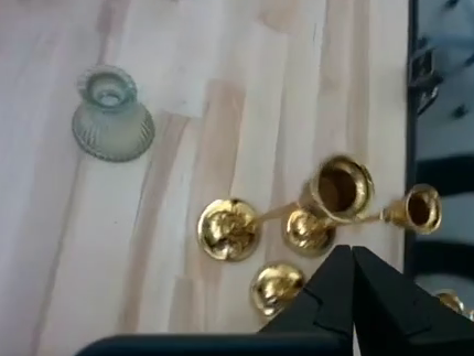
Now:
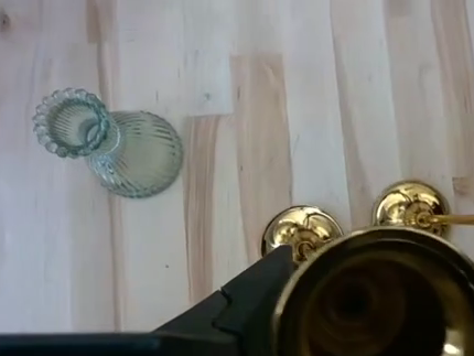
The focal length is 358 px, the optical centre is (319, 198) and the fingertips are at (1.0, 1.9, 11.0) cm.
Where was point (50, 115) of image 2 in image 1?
[92, 77]
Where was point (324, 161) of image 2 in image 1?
[258, 172]
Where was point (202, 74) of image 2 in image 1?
[183, 85]
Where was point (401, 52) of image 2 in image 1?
[325, 113]
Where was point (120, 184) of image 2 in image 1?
[98, 145]
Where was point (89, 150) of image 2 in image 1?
[107, 112]
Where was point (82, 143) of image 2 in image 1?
[100, 104]
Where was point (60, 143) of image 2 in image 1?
[90, 98]
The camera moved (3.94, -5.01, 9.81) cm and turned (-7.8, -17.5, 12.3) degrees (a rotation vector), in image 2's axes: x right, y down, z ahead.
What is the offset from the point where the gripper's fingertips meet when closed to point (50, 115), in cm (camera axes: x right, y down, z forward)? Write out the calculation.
Same point in image 1: (92, 77)
Lens distortion: small
Corrected for the turn = (92, 77) rotated by (7.8, 17.5, -12.3) degrees = (195, 78)
Disparity in x = 195 - 50 = 145 px
Pixels from centre = 195 - 319 = -124 px
Depth = (focal length * move right - pixels from centre * move ahead) / disparity = (358 * 3.94 - (-124) * 9.81) / 145 = (1410.52 - (-1216.44)) / 145 = 2626.96 / 145 = 18.1 cm
Right of the camera ≈ -13.8 cm
Down from the camera ≈ -4.3 cm
Offset = (right, down, depth) - fingertips = (-13.8, -4.3, 18.1) - (1.0, 1.9, 11.0) = (-14.8, -6.2, 7.1) cm
Is that point where the fingertips would close? no
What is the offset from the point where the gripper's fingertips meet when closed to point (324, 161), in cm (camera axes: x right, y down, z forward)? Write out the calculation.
Same point in image 1: (258, 172)
Lens distortion: small
Corrected for the turn = (258, 172) rotated by (7.8, 17.5, -12.3) degrees = (358, 125)
Disparity in y = 125 - 161 = -36 px
Pixels from centre = 125 - 198 = -73 px
Depth = (focal length * move down - pixels from centre * move ahead) / disparity = (358 * (-5.01) - (-73) * 9.81) / (-36) = (-1793.58 - (-716.13)) / (-36) = -1077.45 / (-36) = 29.9 cm
Right of the camera = (x - centre x) * depth / focal length = (324 - 319) * 29.9 / 358 = 0.4 cm
Down from the camera = (y - centre y) * depth / focal length = (161 - 198) * 29.9 / 358 = -3.1 cm
Offset = (right, down, depth) - fingertips = (0.4, -3.1, 29.9) - (1.0, 1.9, 11.0) = (-0.6, -5.0, 18.9) cm
Is that point where the fingertips would close? no
